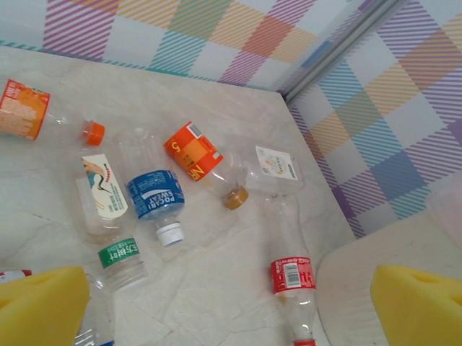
How much does the wrist need to advance for the fingertips to be even with the red-labelled bottle at pixel <292, 277>, in cm?

22.9

Operator question: is the red-labelled bottle at pixel <292, 277> on the right of the gripper? Answer yes or no.

yes

